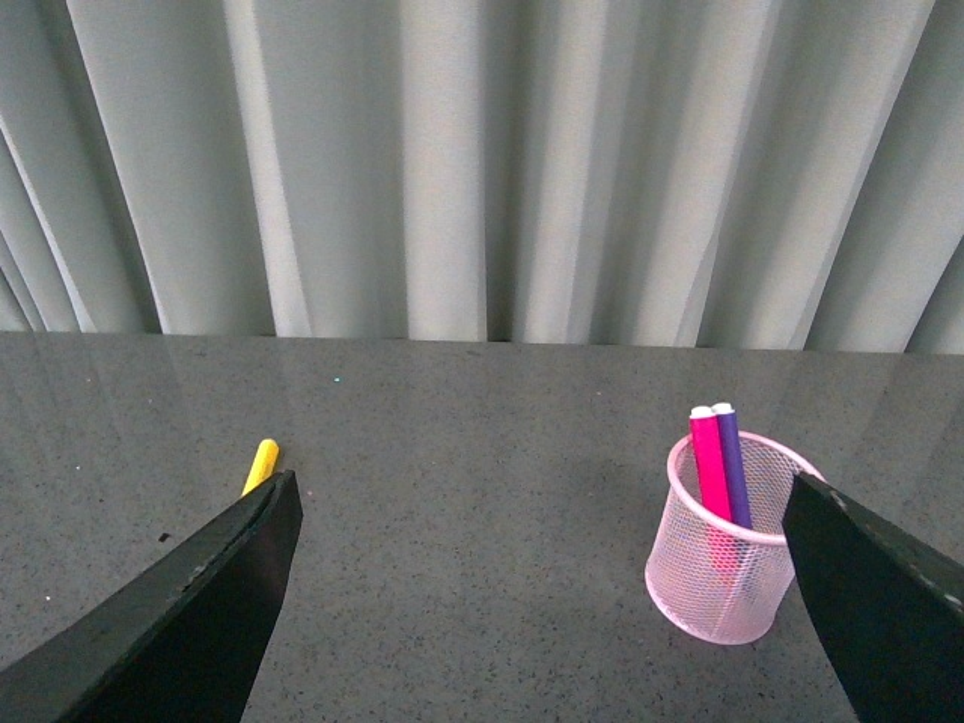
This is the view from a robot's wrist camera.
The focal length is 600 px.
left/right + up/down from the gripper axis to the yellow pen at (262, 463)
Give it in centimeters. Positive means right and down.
[-17.6, 22.2]
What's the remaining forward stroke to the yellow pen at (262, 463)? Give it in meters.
0.285
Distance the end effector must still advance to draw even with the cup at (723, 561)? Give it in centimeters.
15.0
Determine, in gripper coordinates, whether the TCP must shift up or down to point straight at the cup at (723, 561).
down
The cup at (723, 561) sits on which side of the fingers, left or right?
right
